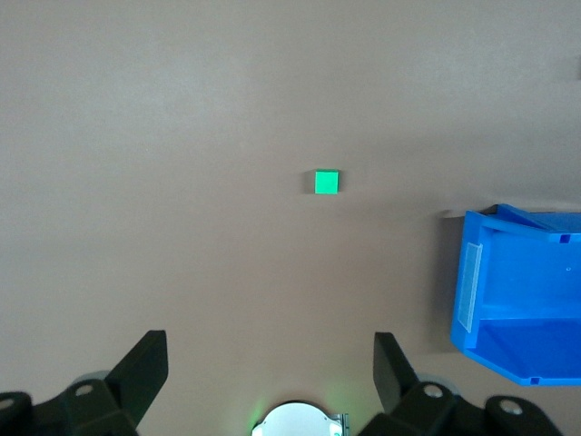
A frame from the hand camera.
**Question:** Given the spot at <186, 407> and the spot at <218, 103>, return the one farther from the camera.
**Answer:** spot at <186, 407>

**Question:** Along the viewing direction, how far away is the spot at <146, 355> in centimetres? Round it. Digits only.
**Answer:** 13

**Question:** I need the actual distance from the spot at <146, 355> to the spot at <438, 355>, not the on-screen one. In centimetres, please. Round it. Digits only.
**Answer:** 69

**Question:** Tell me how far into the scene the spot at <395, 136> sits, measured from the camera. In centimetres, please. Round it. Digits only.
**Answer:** 58

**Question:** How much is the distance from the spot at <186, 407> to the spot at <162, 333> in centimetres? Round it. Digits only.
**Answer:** 70

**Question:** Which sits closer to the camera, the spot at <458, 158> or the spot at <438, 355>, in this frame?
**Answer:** spot at <458, 158>

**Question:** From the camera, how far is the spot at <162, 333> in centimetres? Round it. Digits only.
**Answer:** 15

